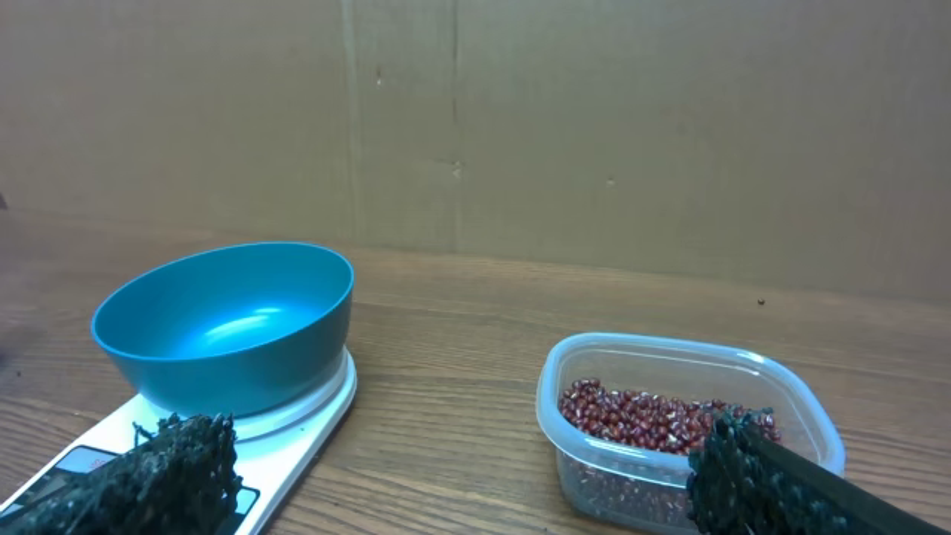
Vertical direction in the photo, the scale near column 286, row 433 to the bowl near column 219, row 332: up.
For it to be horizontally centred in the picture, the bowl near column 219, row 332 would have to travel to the right.
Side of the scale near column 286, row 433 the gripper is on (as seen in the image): right
